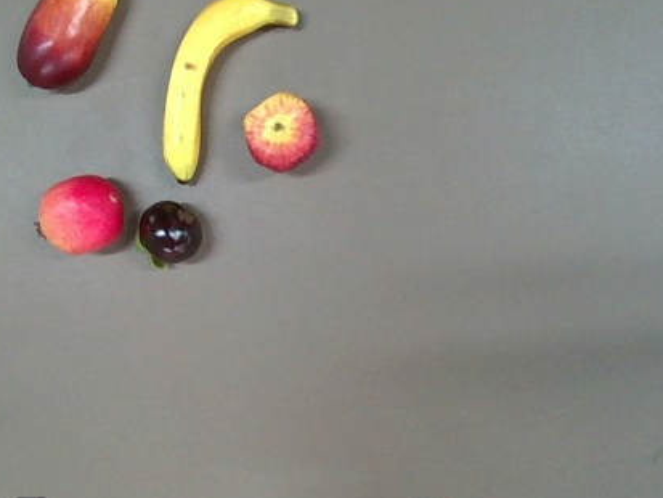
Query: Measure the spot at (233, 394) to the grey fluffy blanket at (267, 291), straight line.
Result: I'd need a view that shows the grey fluffy blanket, and this one doesn't.
Query: From the banana at (195, 76), how far is the spot at (577, 132)?
Result: 363 millimetres
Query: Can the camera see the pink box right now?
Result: nope
